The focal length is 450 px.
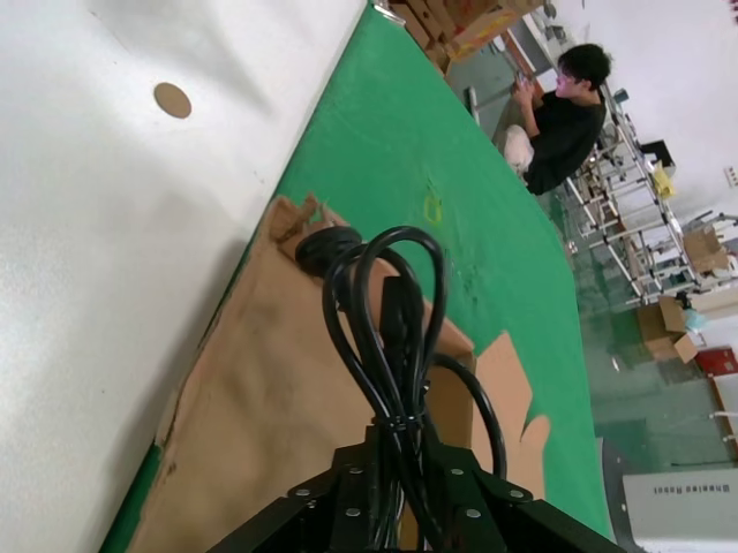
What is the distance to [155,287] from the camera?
0.814ft

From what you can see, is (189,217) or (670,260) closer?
(189,217)

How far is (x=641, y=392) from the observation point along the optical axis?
12.533 feet

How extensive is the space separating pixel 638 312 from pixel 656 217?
1.06 m

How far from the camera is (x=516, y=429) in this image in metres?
0.46

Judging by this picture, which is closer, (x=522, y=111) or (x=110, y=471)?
(x=110, y=471)

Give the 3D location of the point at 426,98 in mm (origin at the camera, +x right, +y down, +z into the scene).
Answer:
(74, -244, 608)

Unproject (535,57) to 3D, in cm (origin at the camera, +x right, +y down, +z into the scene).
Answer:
(96.5, -130.9, 263.5)

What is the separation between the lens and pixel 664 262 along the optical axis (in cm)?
482.5

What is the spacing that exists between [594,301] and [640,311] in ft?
4.82

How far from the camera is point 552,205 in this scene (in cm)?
397.1

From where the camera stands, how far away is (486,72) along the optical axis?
3.97m

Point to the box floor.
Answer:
[266, 404]

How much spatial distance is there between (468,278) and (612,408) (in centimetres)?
322.8

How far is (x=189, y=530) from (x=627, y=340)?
4.59 m

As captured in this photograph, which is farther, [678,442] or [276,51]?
[678,442]

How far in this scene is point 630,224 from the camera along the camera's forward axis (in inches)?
178.06

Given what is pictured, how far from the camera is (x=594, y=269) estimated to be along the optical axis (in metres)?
4.14
